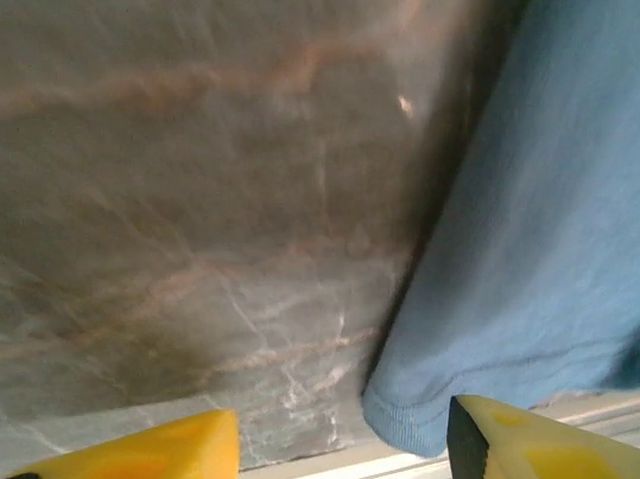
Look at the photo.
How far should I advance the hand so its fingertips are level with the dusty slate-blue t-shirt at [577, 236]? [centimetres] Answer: 1.5 cm
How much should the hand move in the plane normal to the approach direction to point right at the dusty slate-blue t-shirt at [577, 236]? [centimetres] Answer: right by 4.6 cm / up by 3.4 cm
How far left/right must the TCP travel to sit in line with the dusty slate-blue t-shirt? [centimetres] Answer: right by 4.6 cm
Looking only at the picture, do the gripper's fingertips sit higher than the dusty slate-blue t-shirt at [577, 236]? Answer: no
